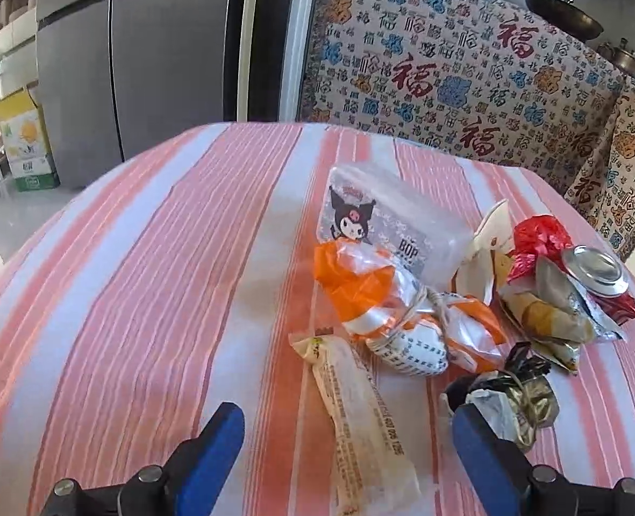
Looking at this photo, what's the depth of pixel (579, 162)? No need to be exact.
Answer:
824 millimetres
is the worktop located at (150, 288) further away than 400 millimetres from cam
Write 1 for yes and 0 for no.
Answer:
0
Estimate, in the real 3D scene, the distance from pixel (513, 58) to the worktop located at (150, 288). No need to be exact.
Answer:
992 millimetres
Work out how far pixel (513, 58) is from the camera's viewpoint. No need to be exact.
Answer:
675 millimetres
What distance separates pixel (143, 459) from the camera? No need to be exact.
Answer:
110 millimetres
